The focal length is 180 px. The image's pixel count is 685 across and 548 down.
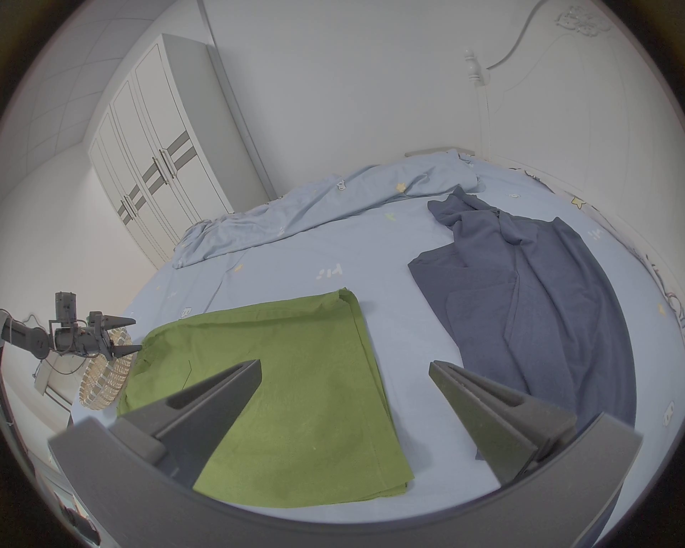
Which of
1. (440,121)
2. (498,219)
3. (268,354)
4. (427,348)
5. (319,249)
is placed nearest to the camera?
(427,348)

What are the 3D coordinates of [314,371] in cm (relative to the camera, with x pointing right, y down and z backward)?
(-3.2, 11.3, -19.9)

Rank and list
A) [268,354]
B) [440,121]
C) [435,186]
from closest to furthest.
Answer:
[268,354] < [435,186] < [440,121]

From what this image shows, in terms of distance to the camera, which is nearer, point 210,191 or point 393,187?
point 393,187

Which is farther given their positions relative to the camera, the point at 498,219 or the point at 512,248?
the point at 498,219

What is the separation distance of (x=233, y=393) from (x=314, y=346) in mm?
169

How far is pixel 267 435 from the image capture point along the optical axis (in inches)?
5.66

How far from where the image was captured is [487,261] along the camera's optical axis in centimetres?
23.3

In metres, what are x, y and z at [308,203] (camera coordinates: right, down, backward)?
(-0.110, -0.225, -0.566)

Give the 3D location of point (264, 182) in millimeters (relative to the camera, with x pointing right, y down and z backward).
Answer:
(-677, -796, -1439)

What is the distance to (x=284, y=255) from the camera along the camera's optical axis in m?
0.454

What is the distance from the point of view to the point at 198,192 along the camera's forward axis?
1.015 metres

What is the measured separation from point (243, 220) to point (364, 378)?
0.684 m

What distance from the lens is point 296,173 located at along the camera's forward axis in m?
1.398

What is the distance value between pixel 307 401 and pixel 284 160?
163.0 centimetres

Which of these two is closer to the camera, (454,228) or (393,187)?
(454,228)

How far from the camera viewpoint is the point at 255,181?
1355 millimetres

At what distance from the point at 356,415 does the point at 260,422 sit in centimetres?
10.6

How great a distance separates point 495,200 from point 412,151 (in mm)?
1109

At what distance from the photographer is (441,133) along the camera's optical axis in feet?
3.512

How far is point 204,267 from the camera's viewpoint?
0.591m

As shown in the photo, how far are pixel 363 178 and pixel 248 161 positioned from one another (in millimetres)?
1253

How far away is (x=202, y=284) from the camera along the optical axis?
0.486 metres
